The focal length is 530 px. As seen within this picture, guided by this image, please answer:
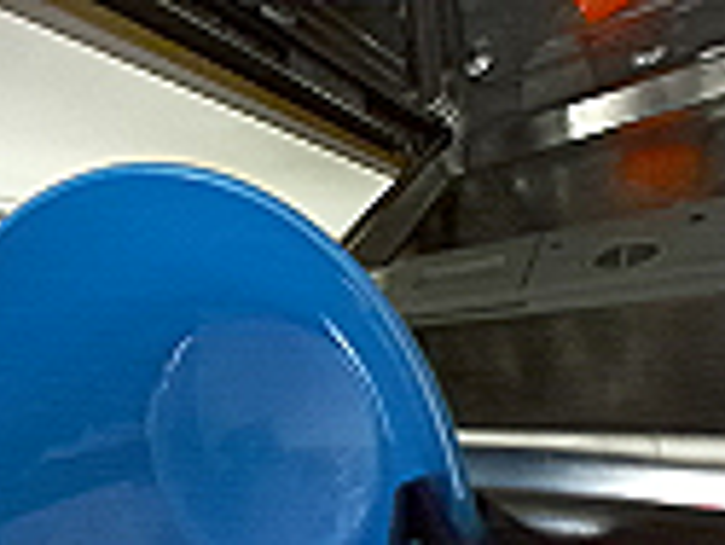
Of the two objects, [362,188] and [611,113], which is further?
[362,188]

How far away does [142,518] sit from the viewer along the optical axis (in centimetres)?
19.1

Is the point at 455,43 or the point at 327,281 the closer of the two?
the point at 327,281

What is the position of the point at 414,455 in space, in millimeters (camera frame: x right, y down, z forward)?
(11, 40, 114)

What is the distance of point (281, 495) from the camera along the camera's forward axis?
0.591 feet

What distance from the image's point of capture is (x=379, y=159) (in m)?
0.694

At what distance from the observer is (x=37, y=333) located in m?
0.176

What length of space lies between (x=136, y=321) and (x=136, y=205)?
0.062 m

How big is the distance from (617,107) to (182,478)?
0.554 m

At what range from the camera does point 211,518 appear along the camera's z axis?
0.190m

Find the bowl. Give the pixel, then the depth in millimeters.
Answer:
[176,379], 204 millimeters

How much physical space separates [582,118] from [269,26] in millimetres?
348

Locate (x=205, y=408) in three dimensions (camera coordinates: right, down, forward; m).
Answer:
(-0.059, 0.051, 0.197)

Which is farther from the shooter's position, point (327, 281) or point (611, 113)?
point (611, 113)

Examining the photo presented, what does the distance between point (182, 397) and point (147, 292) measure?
0.155 ft

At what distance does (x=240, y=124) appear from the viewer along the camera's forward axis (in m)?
0.554

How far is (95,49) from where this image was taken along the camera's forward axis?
16.36 inches

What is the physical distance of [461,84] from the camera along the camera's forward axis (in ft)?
2.461
